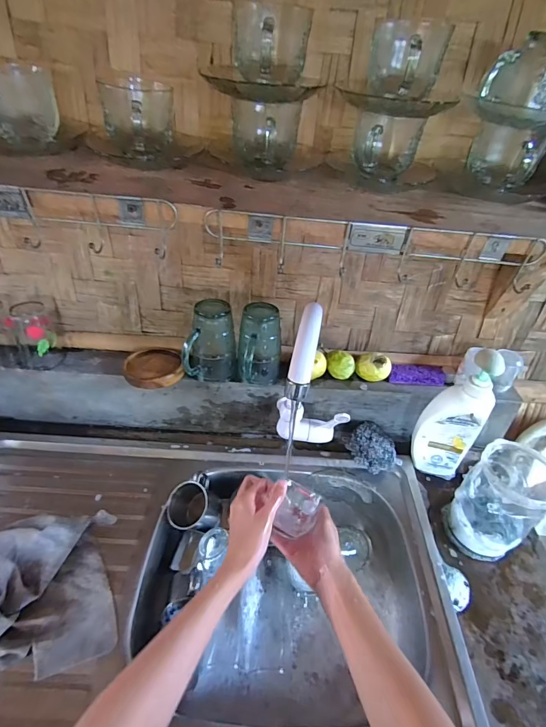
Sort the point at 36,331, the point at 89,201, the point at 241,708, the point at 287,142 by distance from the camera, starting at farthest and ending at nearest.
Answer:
the point at 36,331 > the point at 241,708 > the point at 287,142 > the point at 89,201

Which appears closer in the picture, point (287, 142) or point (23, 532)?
point (287, 142)

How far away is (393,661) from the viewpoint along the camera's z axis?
0.358m

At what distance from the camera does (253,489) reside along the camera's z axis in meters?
0.480

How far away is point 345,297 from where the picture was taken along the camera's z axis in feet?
2.115

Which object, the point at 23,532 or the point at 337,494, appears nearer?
the point at 23,532

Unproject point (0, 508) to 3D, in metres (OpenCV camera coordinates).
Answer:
(-0.420, 0.224, 0.592)

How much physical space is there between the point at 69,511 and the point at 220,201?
0.503 metres

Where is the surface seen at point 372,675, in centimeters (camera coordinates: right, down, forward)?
(9.5, 29.7, 36.0)

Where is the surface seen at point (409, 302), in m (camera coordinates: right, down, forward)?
(0.233, -0.104, 0.644)

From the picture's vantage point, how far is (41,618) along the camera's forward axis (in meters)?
0.462

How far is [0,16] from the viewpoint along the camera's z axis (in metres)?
0.463

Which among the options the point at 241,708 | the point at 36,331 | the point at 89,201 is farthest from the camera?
the point at 36,331

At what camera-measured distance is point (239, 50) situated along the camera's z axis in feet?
1.287

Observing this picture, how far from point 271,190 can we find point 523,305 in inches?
18.91

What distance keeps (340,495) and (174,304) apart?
1.459ft

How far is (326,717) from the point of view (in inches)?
19.28

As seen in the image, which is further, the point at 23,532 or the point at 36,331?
the point at 36,331

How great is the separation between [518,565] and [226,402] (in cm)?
50.5

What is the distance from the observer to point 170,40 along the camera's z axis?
0.472 m

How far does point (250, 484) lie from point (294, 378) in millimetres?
215

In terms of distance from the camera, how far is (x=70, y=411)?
0.702 m

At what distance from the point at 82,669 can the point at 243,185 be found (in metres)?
0.582
